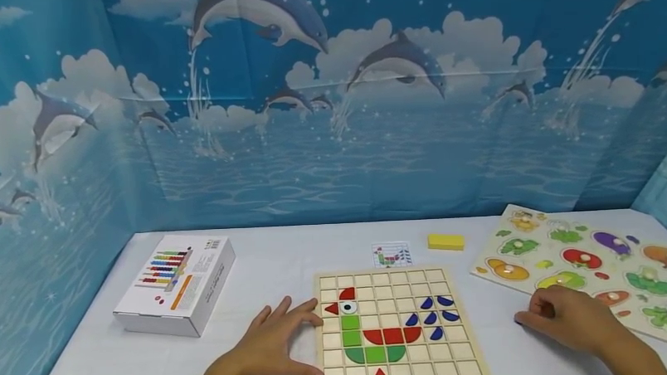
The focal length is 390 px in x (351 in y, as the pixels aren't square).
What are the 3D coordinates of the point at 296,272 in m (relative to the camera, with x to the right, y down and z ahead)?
(-0.066, 0.167, 0.684)

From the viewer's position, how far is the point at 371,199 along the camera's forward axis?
803mm

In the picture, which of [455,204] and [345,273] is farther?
[455,204]

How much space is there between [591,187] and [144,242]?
0.878m

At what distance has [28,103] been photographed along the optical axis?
18.58 inches

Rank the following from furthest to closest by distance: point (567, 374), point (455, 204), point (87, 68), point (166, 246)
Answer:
point (455, 204) → point (166, 246) → point (87, 68) → point (567, 374)

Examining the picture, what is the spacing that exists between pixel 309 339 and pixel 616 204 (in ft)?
2.220

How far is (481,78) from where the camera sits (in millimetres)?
648

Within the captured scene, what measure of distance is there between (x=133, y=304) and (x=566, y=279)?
0.669 metres

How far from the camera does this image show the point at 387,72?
63.2cm

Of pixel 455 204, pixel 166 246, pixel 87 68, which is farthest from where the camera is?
pixel 455 204

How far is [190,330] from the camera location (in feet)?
1.851

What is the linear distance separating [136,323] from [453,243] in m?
0.547

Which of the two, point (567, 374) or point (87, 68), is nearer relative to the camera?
point (567, 374)

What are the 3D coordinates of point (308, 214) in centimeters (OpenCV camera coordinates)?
(-5.2, 6.3, 82.0)

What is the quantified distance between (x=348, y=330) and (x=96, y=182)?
1.586 feet

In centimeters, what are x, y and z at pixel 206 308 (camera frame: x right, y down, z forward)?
(-20.6, 21.7, 61.2)

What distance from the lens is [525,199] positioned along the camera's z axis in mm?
779

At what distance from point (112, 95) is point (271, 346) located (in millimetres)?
493

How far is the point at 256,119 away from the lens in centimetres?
65.1

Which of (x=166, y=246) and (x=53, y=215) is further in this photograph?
(x=166, y=246)

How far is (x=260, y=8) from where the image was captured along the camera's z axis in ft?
1.777

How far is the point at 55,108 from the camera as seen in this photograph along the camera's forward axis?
1.715 ft
